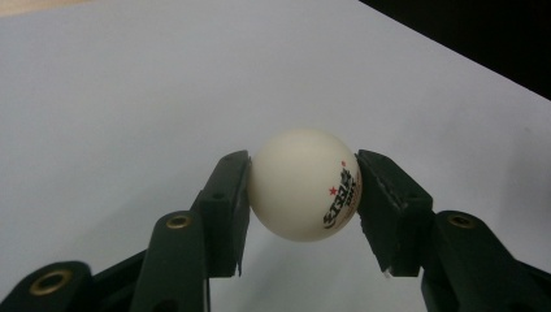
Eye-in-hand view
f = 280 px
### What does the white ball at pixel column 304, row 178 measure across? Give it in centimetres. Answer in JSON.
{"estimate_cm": 3.2}

